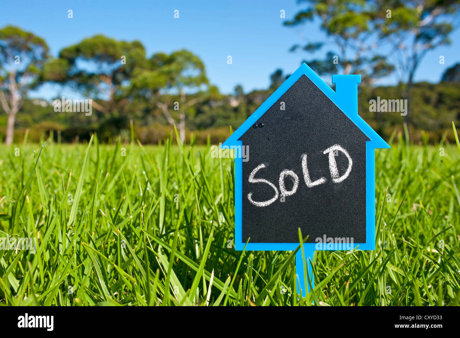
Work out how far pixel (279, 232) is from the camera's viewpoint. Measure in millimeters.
Depth: 253 mm.
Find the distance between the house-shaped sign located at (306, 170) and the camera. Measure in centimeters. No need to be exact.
Depth: 25 cm.
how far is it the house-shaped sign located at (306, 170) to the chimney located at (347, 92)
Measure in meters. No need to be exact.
~0.06 m
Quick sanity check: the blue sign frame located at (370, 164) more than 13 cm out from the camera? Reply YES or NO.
YES
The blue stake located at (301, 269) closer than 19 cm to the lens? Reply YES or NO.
NO
